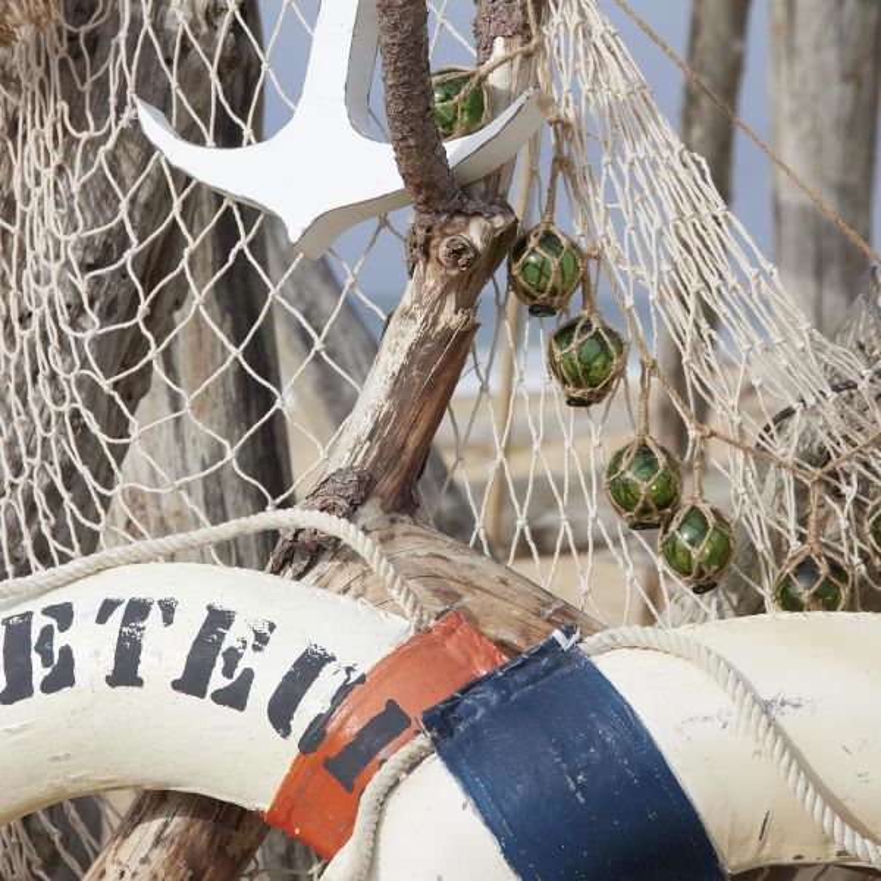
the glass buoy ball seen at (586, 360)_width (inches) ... 2
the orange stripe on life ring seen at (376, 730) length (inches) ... 5
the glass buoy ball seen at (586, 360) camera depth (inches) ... 44
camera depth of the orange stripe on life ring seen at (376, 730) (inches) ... 38
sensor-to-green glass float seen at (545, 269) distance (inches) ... 44
